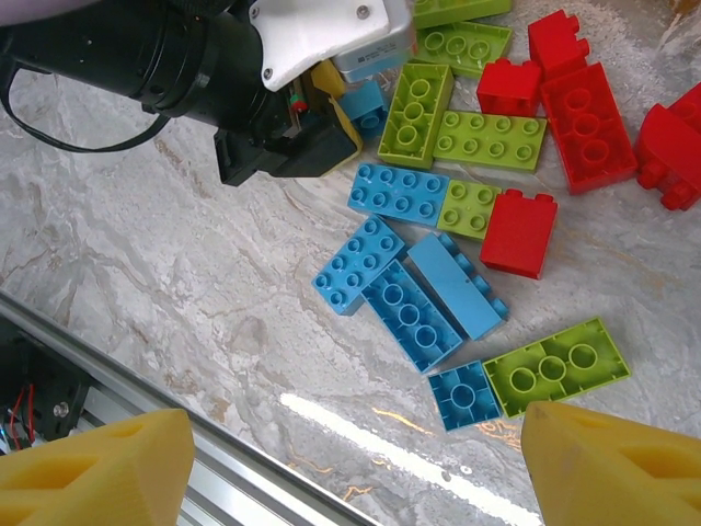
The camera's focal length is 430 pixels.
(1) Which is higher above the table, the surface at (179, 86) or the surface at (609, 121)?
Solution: The surface at (179, 86)
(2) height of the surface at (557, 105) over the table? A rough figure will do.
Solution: 2 cm
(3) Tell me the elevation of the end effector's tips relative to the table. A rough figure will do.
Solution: 18 cm
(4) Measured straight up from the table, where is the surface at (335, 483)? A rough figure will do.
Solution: 0 cm
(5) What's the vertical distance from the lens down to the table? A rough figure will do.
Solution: 27 cm
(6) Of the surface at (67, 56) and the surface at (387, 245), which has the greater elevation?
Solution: The surface at (67, 56)
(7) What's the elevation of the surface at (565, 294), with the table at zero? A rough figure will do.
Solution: 0 cm
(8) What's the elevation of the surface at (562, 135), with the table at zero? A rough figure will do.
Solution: 2 cm
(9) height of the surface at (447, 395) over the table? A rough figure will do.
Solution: 2 cm
